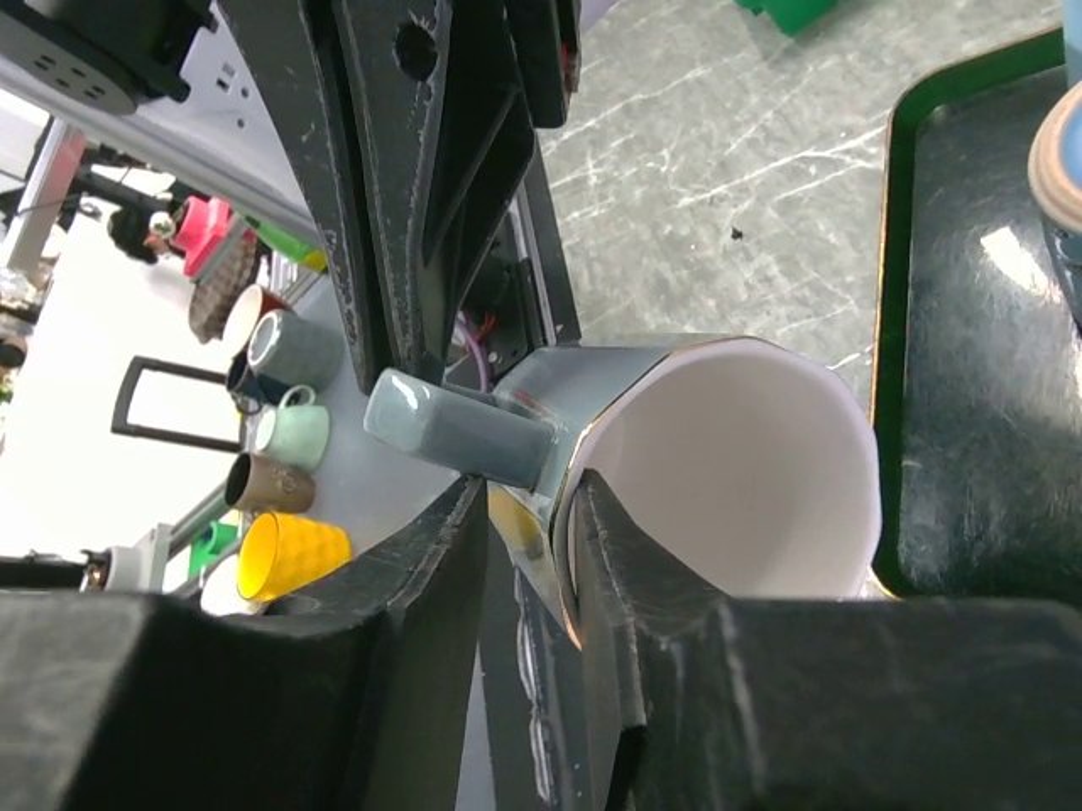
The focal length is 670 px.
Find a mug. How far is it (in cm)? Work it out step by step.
Pixel: (295, 431)
Edge pixels: (268, 413), (329, 438)
Span in the image = √((329 - 268)² + (438 - 413)²) = 66 px
True span ≈ 7.6 cm
Depth = focal length × true span / span in the image = 670 × 7.6 / 66 = 77.2 cm
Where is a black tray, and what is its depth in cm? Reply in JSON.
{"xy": [978, 355], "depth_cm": 34.6}
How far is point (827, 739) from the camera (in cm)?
3.0
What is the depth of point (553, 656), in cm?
47.3
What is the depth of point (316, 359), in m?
0.869
